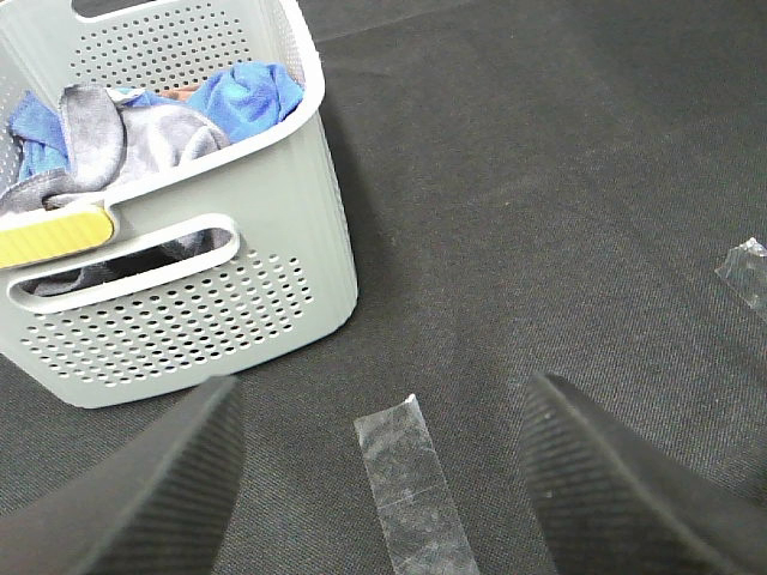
[request] What distance along the pointing axis separates the jaws from the grey perforated basket seen at [215, 310] in centimeters?
[reply] ~23.5cm
[request] Where in the image can you see a bright blue cloth?
[reply] [252, 97]
